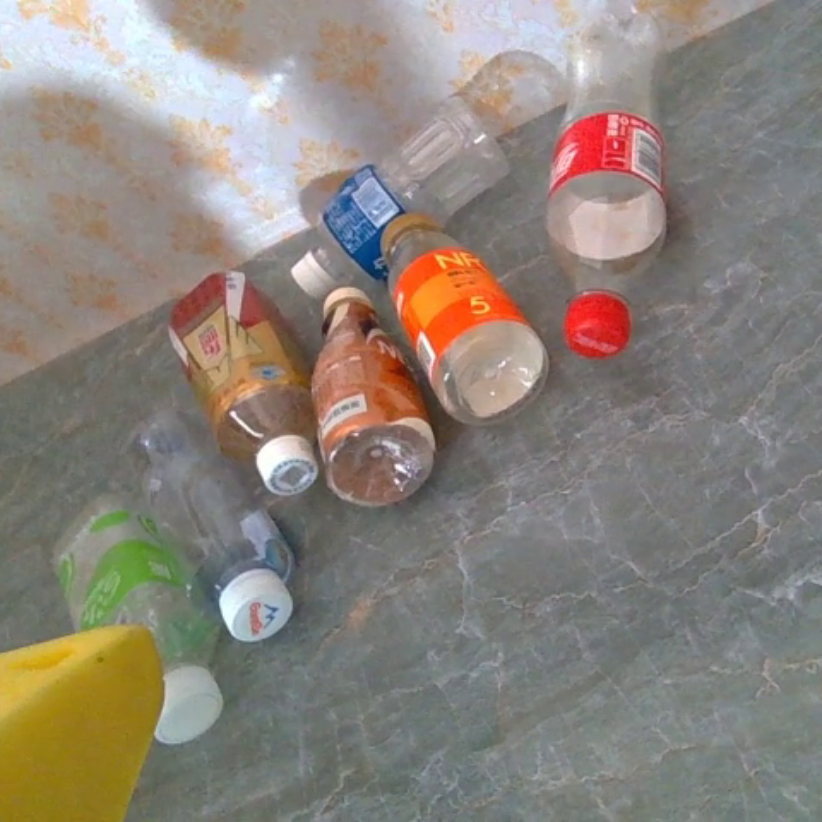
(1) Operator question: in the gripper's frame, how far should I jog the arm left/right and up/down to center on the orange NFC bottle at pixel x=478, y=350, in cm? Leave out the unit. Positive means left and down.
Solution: (0.7, 4.2)
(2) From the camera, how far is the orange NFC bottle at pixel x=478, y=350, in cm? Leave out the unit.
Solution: 31.6
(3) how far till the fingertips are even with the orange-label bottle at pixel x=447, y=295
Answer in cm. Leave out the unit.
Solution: 25.6
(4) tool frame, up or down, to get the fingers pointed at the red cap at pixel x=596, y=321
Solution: down
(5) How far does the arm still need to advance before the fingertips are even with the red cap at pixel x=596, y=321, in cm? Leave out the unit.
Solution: 21.9
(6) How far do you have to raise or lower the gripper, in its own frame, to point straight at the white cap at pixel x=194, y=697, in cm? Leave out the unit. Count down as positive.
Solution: 19.0
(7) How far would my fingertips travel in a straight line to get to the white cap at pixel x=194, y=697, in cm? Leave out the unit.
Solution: 28.3
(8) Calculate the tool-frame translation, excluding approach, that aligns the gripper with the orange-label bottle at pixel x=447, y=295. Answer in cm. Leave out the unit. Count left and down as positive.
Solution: (2.2, 2.5)
